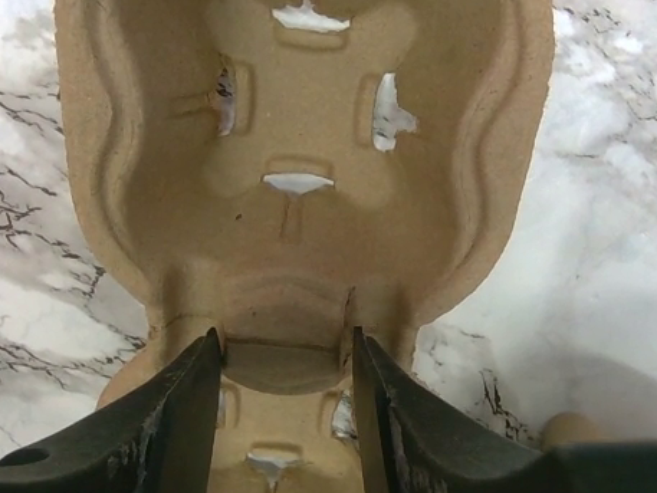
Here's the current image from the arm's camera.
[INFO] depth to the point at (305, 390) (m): 0.15
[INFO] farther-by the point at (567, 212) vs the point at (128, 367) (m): 0.03
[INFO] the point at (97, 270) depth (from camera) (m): 0.18
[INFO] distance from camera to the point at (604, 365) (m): 0.20
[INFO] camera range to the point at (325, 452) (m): 0.21
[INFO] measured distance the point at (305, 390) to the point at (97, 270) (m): 0.08
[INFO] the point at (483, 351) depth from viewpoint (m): 0.20
